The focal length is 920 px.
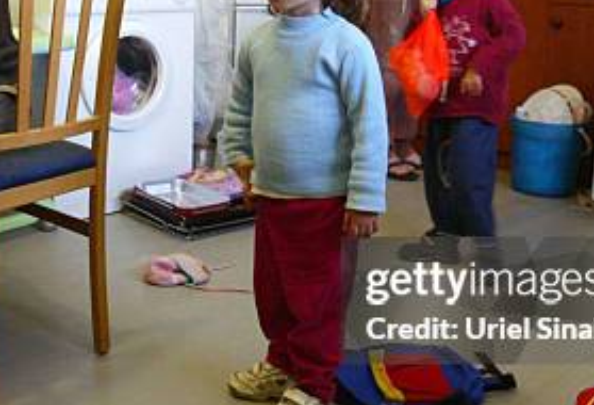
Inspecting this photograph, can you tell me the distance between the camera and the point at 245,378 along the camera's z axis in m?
1.80

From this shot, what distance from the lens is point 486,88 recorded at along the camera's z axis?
2.23 m

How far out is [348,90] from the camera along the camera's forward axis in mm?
1568

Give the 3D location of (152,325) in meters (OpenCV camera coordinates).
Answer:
(-0.34, 0.28, 2.12)

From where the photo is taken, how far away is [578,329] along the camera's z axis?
225cm

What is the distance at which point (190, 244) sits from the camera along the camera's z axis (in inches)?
107

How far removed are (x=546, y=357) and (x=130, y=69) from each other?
5.60ft

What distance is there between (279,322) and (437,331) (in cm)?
54

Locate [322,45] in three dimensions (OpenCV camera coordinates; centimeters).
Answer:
(4, -27, 157)

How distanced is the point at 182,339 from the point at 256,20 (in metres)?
1.95

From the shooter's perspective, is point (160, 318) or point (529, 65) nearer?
point (160, 318)

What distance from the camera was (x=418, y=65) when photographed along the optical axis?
2244 millimetres

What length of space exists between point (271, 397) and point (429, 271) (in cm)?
81

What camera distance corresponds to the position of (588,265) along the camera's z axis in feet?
8.66

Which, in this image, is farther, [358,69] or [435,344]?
[435,344]

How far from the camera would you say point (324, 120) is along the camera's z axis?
5.19ft

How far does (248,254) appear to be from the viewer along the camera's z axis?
105 inches

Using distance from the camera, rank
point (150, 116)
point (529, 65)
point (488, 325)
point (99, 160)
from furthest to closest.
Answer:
point (529, 65)
point (150, 116)
point (488, 325)
point (99, 160)

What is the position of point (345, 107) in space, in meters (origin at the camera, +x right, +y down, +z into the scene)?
(0.08, -0.16, 1.59)

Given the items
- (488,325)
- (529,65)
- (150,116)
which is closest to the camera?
(488,325)

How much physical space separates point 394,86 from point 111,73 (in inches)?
82.0

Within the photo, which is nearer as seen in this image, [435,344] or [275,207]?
[275,207]

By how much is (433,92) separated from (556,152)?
49.6 inches
